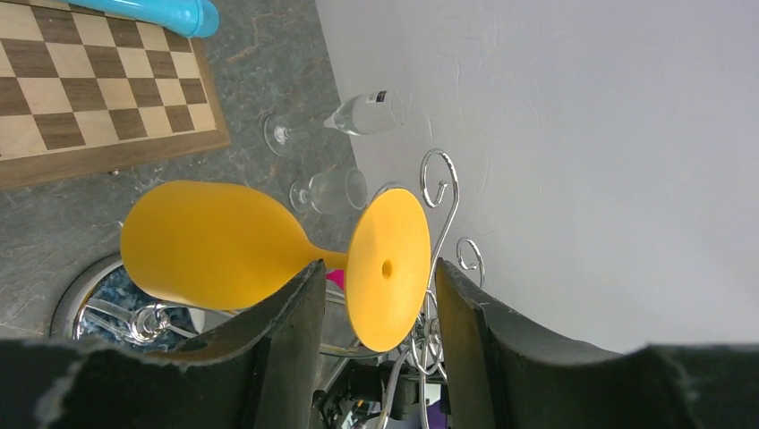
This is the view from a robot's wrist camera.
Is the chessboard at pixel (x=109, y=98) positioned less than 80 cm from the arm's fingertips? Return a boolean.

true

